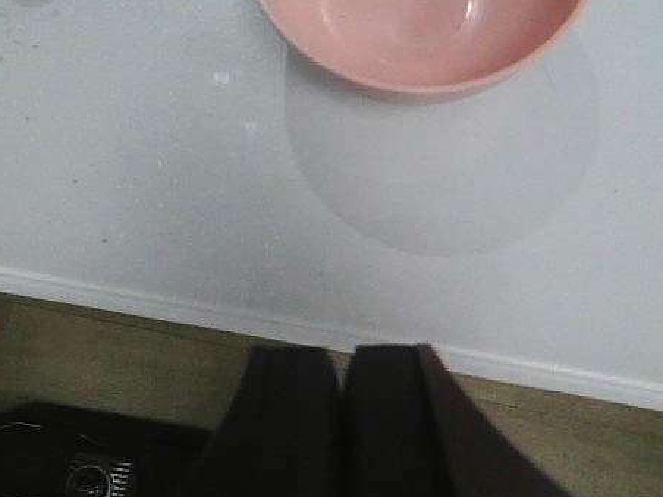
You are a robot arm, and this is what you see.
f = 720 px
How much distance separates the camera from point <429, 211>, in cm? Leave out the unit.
30.3

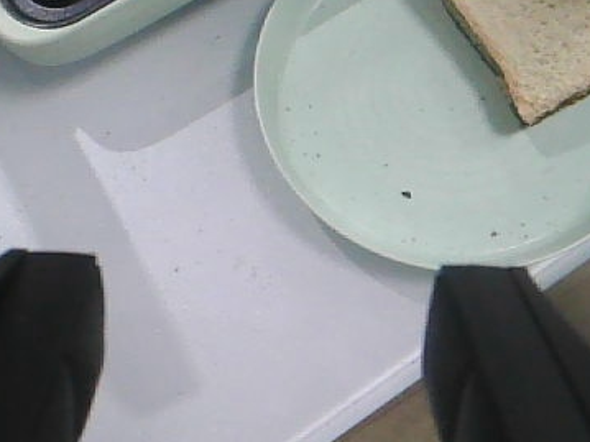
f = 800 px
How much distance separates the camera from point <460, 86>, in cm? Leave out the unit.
38.6

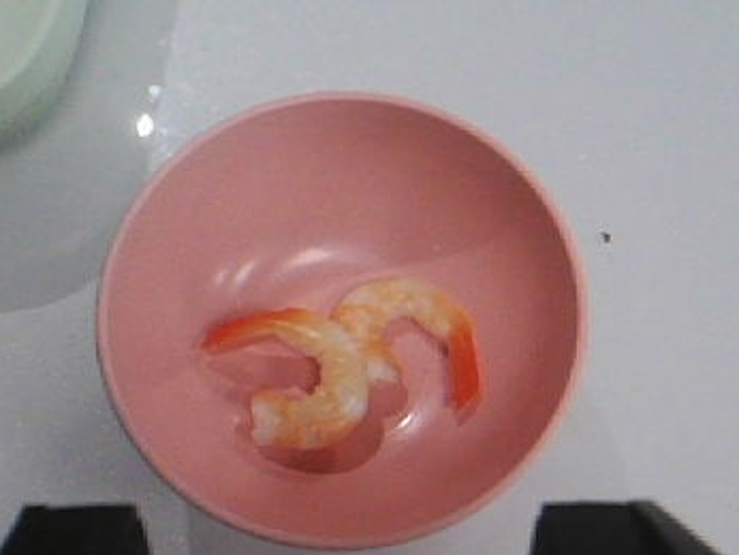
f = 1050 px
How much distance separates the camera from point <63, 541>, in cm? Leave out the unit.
10.1

